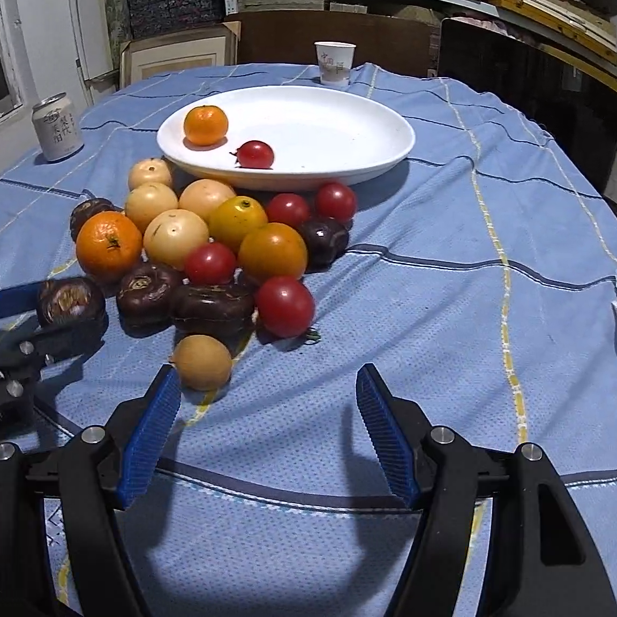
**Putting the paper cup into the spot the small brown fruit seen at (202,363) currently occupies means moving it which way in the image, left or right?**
left

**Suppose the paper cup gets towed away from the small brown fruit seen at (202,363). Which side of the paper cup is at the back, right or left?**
left

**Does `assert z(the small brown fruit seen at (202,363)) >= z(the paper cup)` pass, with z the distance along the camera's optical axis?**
no

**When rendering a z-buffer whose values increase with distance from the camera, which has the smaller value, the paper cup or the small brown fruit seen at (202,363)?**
the small brown fruit

